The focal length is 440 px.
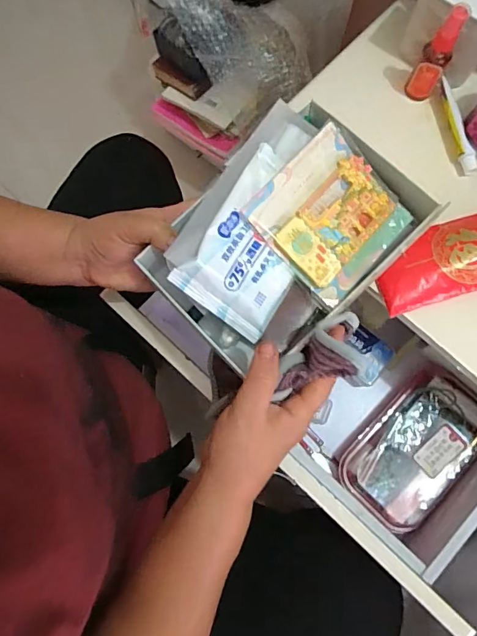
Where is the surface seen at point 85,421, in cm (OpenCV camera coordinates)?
(-11.5, 7.8, 32.9)

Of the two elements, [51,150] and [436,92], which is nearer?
[436,92]

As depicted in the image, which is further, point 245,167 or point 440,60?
point 440,60

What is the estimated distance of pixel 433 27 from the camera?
0.450 m

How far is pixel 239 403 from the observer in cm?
29.4

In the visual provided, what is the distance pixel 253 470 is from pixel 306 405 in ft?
0.194

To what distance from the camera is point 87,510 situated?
29.7 cm

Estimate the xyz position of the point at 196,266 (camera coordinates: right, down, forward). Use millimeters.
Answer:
(-29, -36, 304)

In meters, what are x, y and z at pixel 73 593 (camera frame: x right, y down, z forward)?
(-0.101, 0.169, 0.268)

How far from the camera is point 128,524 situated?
37.1 centimetres

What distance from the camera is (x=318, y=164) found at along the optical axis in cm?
32.5

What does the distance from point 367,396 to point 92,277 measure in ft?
1.235

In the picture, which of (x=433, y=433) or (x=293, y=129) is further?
(x=433, y=433)

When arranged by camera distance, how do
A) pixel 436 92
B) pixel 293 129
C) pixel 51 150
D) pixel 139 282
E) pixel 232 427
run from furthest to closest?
pixel 51 150 → pixel 436 92 → pixel 139 282 → pixel 293 129 → pixel 232 427

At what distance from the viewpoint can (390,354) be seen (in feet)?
1.789

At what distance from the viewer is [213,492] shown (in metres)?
0.303

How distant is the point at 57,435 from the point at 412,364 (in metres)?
0.431

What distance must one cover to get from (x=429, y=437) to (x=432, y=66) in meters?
0.402

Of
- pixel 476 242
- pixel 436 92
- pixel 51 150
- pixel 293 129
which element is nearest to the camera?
pixel 293 129

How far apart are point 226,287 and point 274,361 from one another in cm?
6.2

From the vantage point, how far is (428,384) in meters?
0.538

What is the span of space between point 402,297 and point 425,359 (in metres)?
0.155

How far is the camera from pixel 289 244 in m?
0.315
